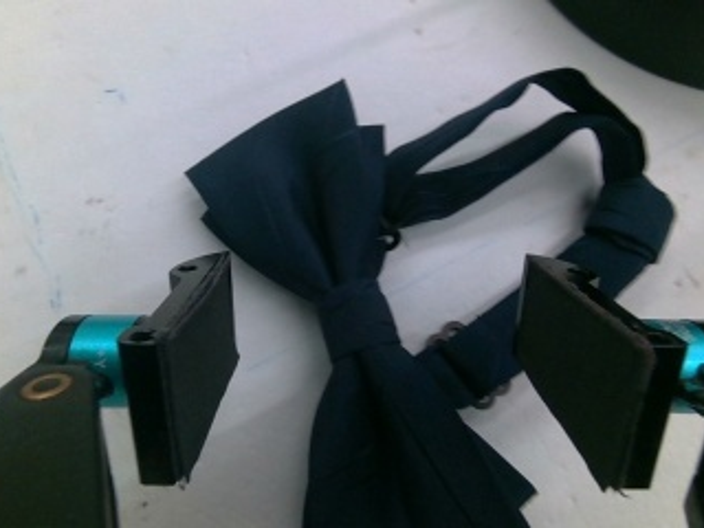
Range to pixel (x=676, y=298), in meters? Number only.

0.138

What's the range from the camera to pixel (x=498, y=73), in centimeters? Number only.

15.4

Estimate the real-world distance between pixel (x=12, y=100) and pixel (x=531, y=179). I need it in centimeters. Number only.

15.7

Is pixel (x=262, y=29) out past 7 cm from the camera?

Yes

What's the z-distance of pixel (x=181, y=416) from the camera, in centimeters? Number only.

7.2

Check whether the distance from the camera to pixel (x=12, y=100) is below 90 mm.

No

